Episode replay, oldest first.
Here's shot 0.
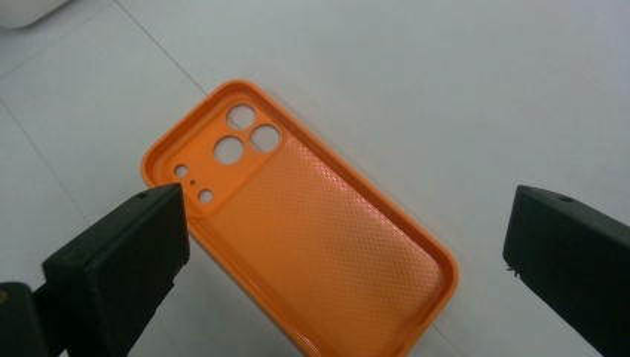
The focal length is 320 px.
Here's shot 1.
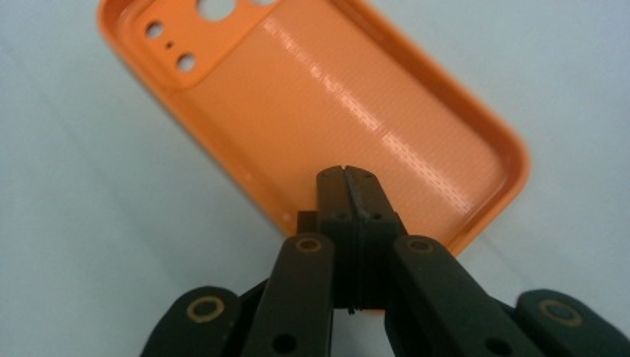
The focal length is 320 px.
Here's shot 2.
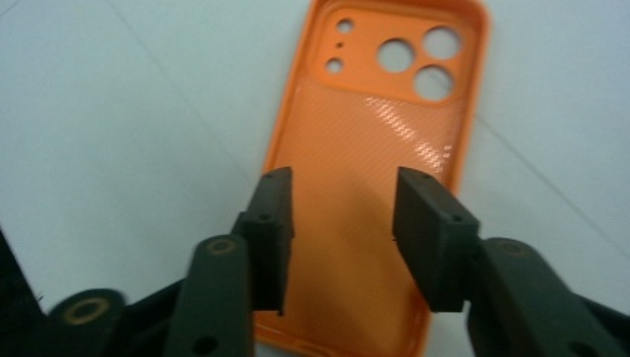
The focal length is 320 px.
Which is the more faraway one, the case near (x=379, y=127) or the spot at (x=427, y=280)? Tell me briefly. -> Probably the case near (x=379, y=127).
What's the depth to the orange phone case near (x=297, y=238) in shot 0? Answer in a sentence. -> The orange phone case near (x=297, y=238) in shot 0 sits about 158 millimeters away.
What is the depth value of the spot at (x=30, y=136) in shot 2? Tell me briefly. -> Around 163 millimeters.
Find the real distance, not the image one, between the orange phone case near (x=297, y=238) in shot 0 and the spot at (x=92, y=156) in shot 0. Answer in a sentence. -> I get 125 millimeters.
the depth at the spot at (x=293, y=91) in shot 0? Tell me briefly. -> Roughly 186 millimeters from the viewpoint.
